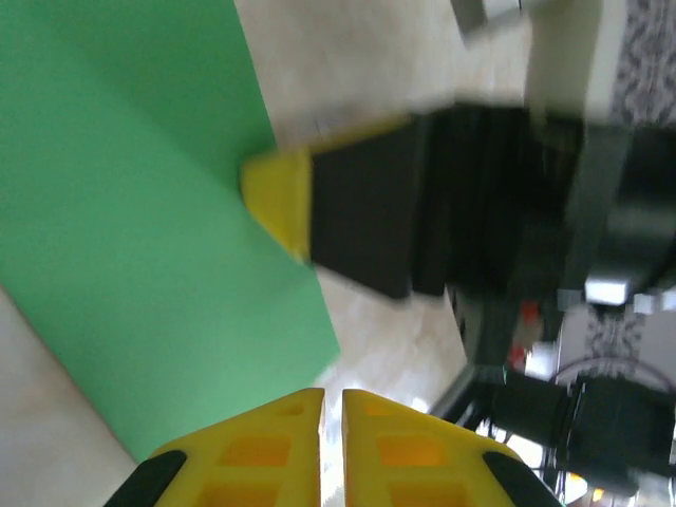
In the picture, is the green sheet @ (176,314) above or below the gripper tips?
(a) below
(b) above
(b)
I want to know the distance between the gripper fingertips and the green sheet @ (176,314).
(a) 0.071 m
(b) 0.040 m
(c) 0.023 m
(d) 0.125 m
(a)
